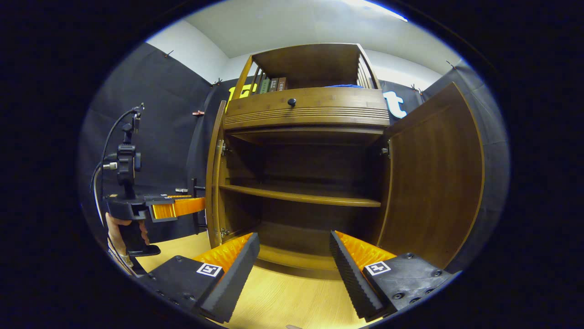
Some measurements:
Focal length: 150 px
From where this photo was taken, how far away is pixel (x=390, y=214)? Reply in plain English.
From where the picture was taken, pixel (x=390, y=214) is about 0.273 meters away.
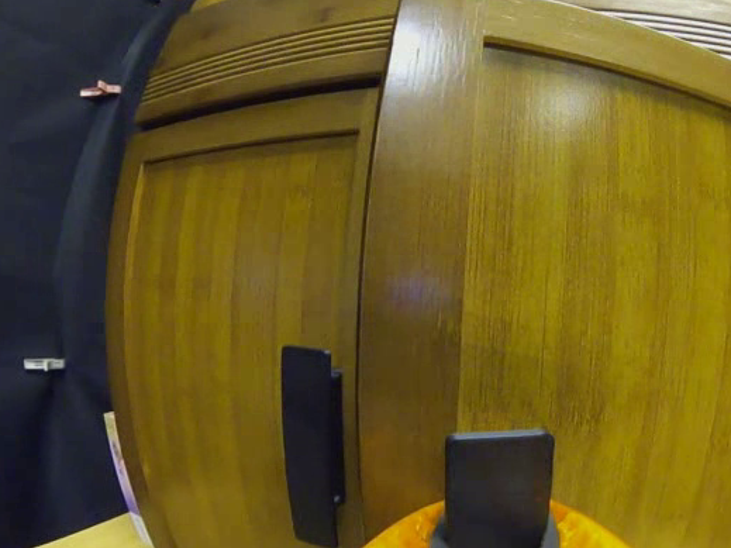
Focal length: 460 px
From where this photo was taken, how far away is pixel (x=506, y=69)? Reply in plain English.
From where the picture was taken, pixel (x=506, y=69) is about 0.141 meters away.
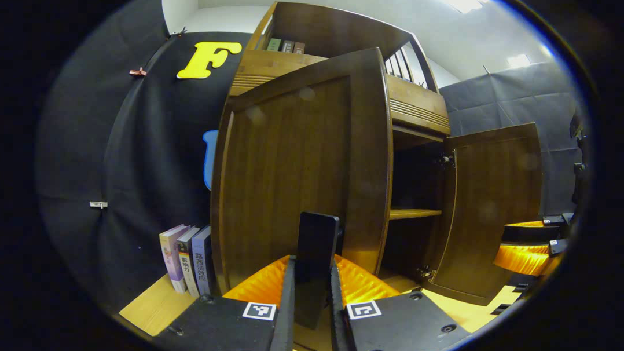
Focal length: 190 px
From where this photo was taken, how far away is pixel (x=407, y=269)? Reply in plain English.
From where the picture was taken, pixel (x=407, y=269) is about 0.487 meters away.
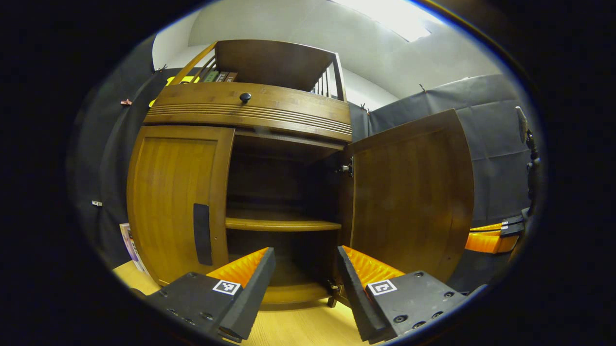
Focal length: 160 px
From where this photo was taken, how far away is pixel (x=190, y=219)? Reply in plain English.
From where the picture was taken, pixel (x=190, y=219) is about 0.237 meters away.
